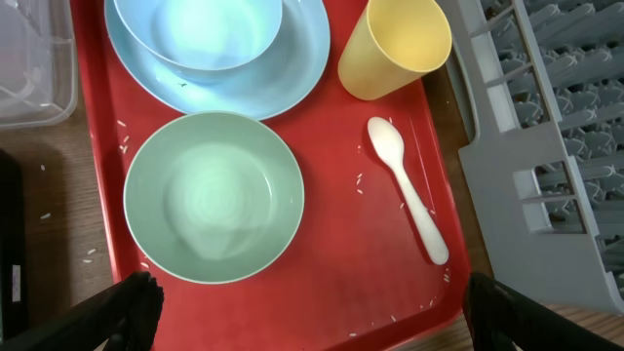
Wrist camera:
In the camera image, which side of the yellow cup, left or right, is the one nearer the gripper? left
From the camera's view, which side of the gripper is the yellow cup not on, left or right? left
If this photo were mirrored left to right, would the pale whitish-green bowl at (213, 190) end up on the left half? no
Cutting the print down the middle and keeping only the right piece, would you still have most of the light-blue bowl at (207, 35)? no
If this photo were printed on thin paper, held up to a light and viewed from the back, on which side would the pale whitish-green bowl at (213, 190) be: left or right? right
